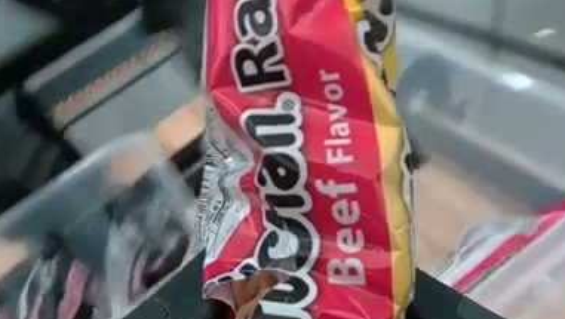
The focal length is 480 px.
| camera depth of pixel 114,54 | 2916 millimeters |
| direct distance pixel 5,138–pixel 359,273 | 459 millimeters |
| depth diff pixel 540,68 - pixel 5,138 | 1253 millimeters |
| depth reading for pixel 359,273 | 71 millimeters |
